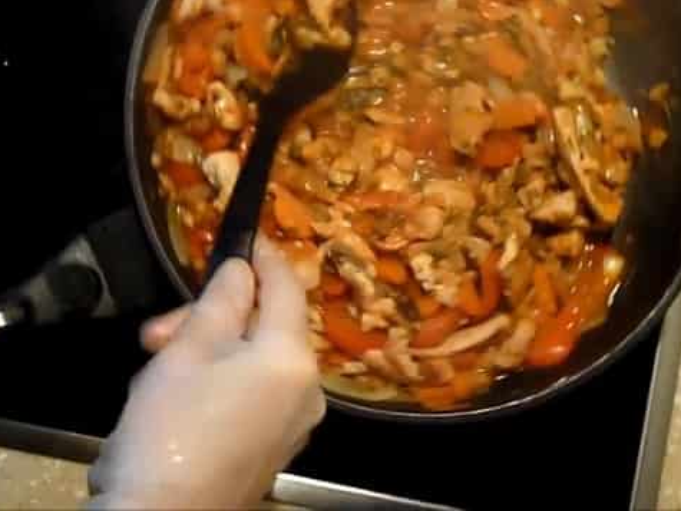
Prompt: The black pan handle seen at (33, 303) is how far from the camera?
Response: 35.9 inches

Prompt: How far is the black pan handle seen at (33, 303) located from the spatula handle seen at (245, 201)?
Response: 5.2 inches

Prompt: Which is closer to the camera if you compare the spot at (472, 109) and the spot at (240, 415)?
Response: the spot at (240, 415)

